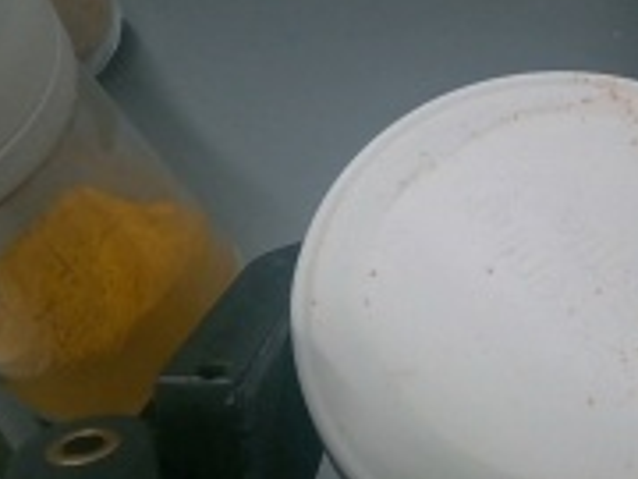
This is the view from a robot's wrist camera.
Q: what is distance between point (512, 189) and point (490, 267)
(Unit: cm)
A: I get 1 cm.
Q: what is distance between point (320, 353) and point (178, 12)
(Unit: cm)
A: I get 25 cm.
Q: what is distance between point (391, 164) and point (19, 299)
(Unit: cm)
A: I get 9 cm.
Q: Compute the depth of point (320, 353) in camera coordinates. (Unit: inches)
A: About 3 in.
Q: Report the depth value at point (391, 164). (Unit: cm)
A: Depth: 9 cm.
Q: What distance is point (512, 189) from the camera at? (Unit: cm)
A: About 9 cm from the camera.
